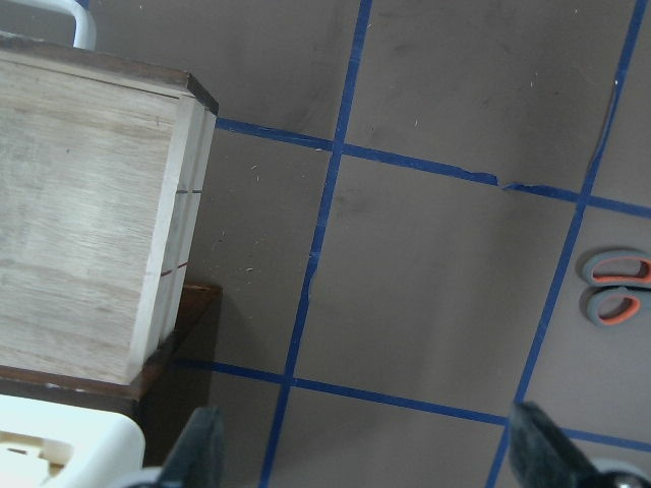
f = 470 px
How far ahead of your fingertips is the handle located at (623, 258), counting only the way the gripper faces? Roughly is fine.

Approx. 31 centimetres.

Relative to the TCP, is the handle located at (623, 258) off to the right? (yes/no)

Yes.

